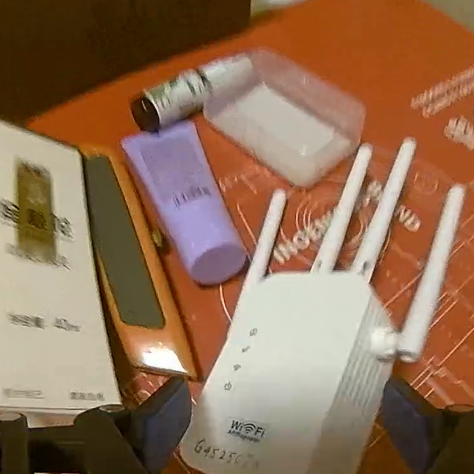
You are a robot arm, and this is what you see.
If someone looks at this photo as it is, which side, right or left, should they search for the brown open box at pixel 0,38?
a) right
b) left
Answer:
b
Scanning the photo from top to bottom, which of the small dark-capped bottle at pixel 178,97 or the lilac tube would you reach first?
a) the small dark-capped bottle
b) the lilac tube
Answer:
a
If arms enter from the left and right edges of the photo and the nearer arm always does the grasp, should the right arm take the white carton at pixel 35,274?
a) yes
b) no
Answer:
b
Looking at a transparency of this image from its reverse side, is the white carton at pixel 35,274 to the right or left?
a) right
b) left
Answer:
a
